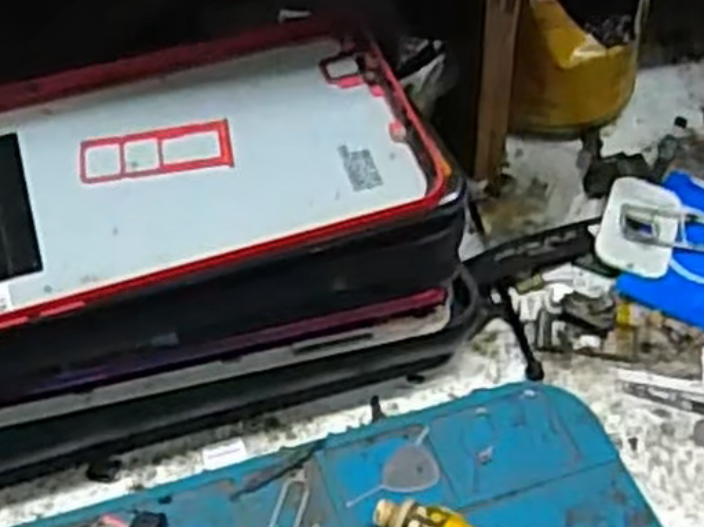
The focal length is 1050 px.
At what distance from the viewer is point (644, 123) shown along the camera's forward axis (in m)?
0.398

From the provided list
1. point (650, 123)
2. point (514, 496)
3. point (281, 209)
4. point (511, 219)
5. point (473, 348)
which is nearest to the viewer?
point (281, 209)

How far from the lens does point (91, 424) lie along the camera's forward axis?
0.923 ft

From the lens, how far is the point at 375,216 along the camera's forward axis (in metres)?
0.256

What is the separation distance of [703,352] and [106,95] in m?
0.191

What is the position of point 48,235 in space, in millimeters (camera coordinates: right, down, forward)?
(-72, -7, 250)

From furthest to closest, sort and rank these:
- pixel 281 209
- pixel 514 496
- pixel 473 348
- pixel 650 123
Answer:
pixel 650 123 → pixel 473 348 → pixel 514 496 → pixel 281 209

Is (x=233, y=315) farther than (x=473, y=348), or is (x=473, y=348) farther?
(x=473, y=348)

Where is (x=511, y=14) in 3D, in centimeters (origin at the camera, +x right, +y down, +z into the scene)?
(5.0, -7.8, 32.8)

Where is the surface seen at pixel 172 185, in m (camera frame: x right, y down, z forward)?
(-0.044, -0.019, 0.260)

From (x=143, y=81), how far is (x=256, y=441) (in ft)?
0.348

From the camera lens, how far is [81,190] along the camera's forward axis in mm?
259

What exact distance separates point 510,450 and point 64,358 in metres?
0.124

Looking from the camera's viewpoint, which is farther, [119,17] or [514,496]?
[119,17]

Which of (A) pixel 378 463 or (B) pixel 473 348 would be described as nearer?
(A) pixel 378 463

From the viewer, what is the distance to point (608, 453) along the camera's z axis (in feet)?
0.965

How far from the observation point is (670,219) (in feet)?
1.148

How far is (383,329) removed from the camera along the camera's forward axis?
287 mm

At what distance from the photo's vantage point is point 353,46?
28.7cm

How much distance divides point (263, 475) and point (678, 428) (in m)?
0.118

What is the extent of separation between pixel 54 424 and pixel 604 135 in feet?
0.746

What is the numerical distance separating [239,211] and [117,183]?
32 mm

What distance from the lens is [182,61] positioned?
0.289m
